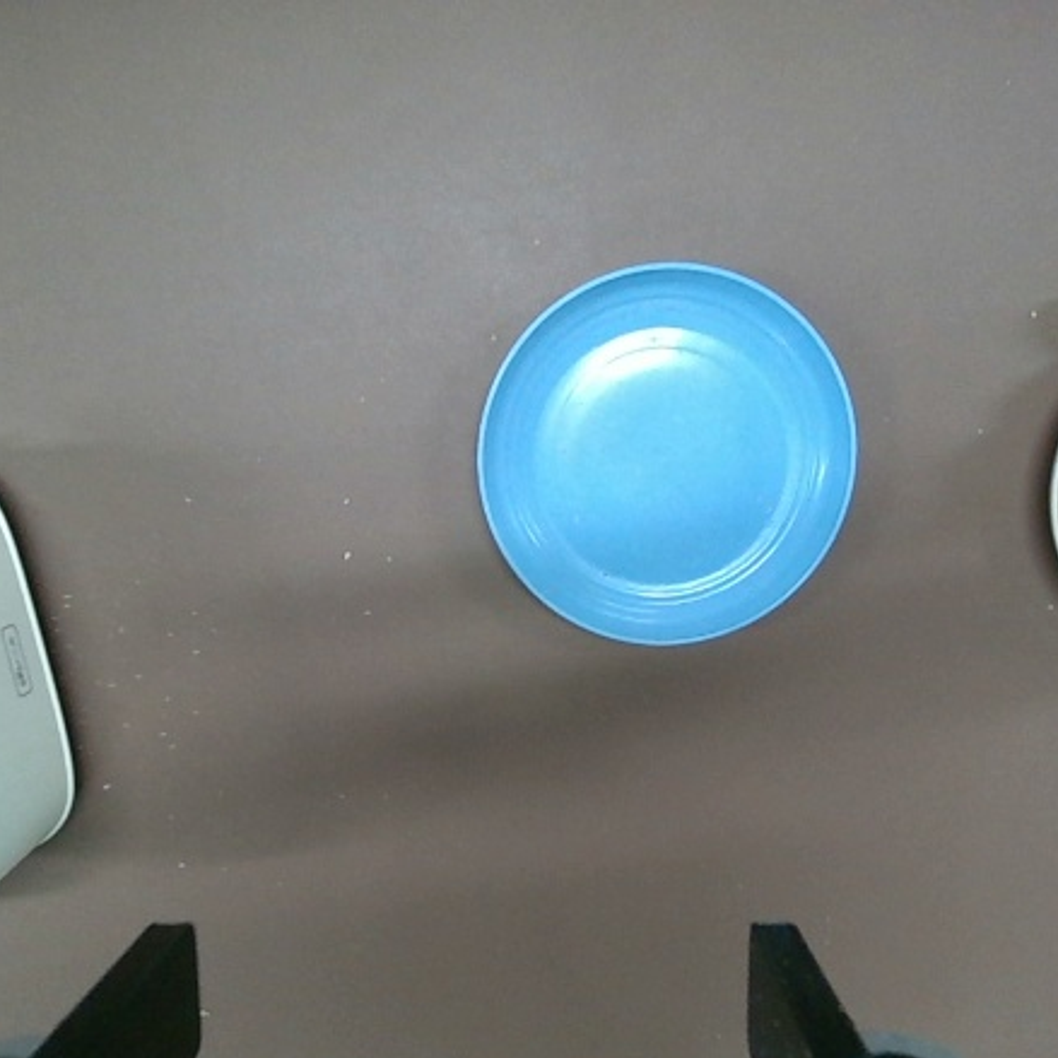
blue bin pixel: Not in the image
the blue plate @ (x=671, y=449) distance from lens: 50.2 cm
